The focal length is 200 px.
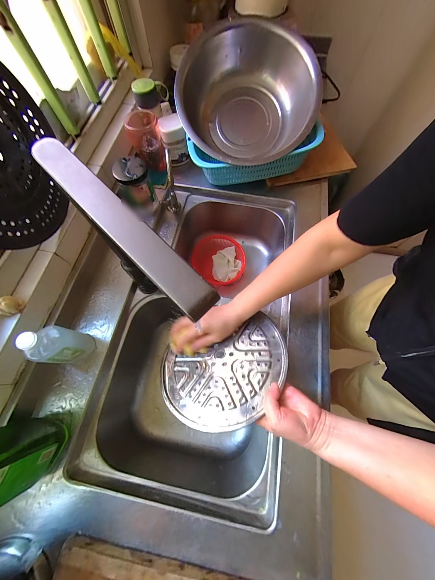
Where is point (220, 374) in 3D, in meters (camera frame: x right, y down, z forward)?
(0.006, 0.157, 0.379)

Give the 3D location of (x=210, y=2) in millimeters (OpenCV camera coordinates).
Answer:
(-21, -863, 611)

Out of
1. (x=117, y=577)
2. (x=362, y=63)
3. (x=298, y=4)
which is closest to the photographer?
(x=117, y=577)

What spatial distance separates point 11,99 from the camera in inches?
12.48

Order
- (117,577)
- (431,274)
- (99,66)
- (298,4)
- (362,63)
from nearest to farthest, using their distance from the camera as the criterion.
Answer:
(431,274) < (117,577) < (99,66) < (298,4) < (362,63)

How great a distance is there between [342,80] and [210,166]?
0.968 metres

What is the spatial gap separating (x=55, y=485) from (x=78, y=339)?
0.253 metres

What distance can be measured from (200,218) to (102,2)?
1.783ft

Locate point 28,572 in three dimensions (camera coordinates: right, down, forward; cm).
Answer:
(-27.5, 41.2, 29.7)

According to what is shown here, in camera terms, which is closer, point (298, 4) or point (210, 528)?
point (210, 528)

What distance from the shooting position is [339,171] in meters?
0.618

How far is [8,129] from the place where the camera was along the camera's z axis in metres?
0.316

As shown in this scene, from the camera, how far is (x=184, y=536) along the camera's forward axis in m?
0.340

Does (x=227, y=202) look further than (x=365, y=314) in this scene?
Yes

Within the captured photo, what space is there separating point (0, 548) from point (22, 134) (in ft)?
2.181

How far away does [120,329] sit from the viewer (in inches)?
19.00

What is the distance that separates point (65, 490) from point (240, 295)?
0.469 metres

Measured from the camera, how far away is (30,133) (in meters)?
0.348

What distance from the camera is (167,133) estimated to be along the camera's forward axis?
545 millimetres

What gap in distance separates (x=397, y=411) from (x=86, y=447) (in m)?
0.627

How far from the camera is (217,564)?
32.9 cm

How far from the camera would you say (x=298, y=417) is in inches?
11.72

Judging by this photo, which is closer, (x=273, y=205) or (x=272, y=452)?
(x=272, y=452)
